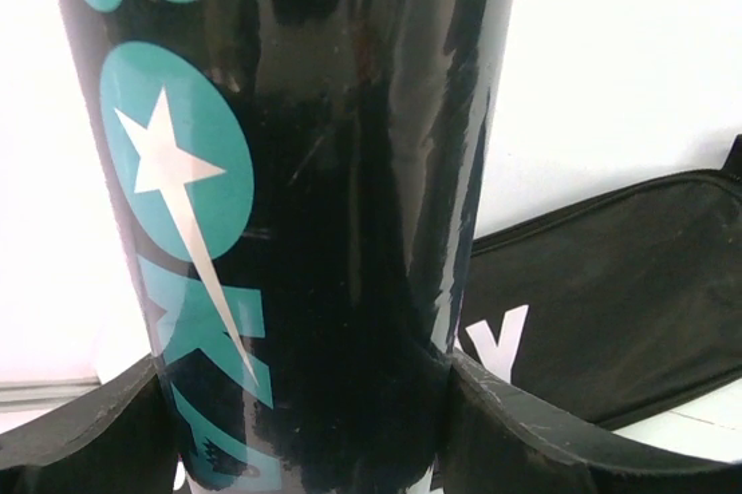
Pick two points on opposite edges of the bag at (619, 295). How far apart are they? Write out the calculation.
Actual span ~ 11.0 cm
Edge pixels: (582, 202), (665, 410)
Apparent span = sqrt((665 - 582)**2 + (410 - 202)**2) = 224 px
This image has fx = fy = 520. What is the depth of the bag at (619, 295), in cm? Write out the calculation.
Depth = focal length * actual span / apparent span = 520 * 11.0 / 224 = 25.5 cm
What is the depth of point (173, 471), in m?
0.122
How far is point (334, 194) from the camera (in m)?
0.071
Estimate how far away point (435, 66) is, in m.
0.066
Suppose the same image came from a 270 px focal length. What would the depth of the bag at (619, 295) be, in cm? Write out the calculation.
Depth = focal length * actual span / apparent span = 270 * 11.0 / 224 = 13.3 cm
